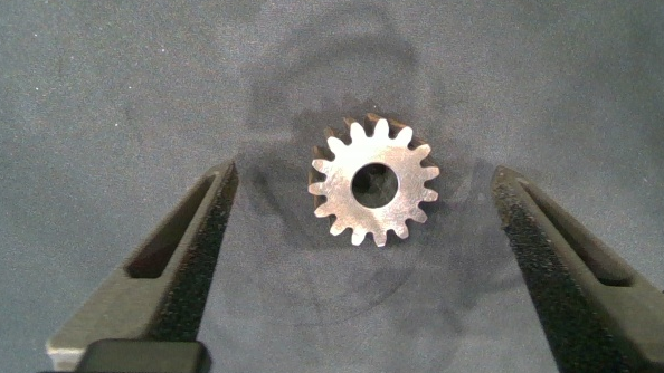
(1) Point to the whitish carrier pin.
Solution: Not in this picture.
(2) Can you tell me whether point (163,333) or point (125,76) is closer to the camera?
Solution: Point (163,333).
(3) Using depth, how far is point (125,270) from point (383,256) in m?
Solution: 0.101 meters.
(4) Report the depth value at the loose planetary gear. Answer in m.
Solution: 0.132 meters.
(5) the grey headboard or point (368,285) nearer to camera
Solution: Not in frame.
